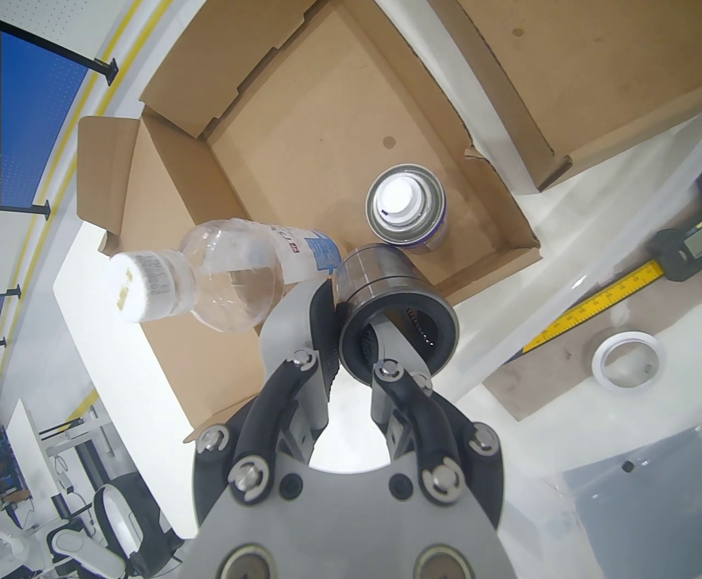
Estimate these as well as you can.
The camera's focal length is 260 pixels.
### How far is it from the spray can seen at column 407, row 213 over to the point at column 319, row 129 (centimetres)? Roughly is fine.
Straight line: 18 cm.

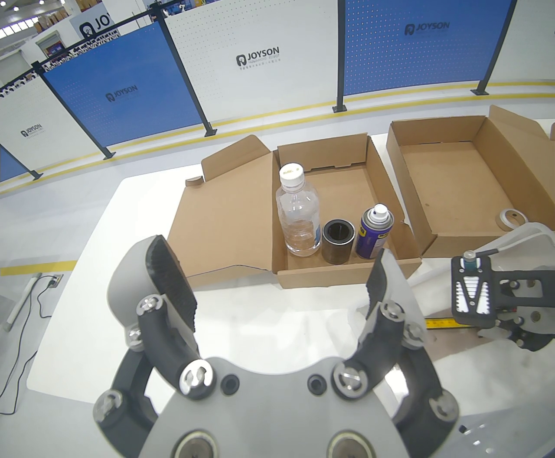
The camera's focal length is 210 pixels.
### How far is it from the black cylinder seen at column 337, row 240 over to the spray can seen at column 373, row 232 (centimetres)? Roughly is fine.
Straight line: 5 cm.

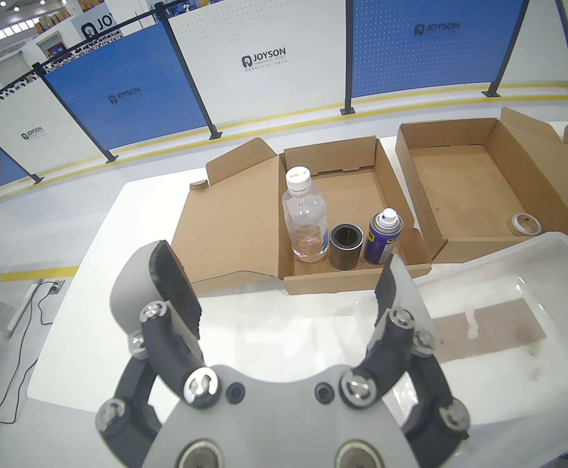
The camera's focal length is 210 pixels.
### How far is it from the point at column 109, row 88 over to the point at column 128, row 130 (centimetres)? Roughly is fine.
Straight line: 46 cm.

